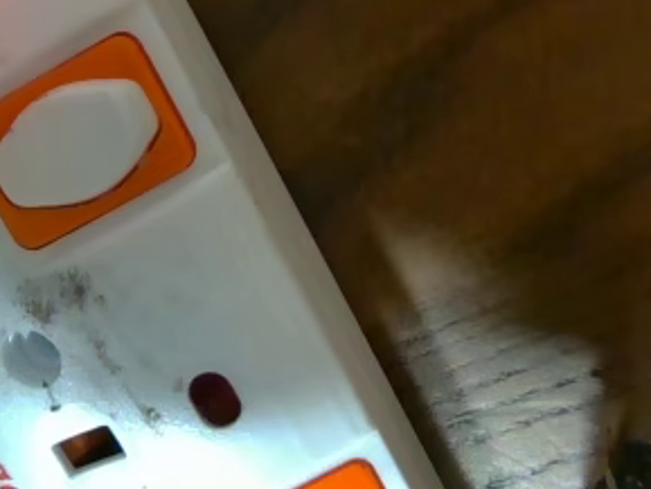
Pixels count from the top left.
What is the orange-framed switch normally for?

Turning power on or off.

The spot at (512,397) is how far from the camera (cm)? Answer in a sentence.

The camera is separated from the spot at (512,397) by 10.0 centimetres.

How far away from the viewer does the spot at (125,436) sit (cm)? Answer in a sentence.

The distance from the camera to the spot at (125,436) is 7.9 centimetres.

Is it more than 10 centimetres from the camera to the strip @ (170,381)?

no

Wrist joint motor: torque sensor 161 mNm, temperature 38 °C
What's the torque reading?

The torque sensor reads 161 mNm.

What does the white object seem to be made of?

It seems to be made of hard plastic.

Could you work out the distance between the strip @ (170,381) and the spot at (320,156) (cm)? Answer in a sentence.

The distance from the strip @ (170,381) to the spot at (320,156) is 3.4 centimetres.

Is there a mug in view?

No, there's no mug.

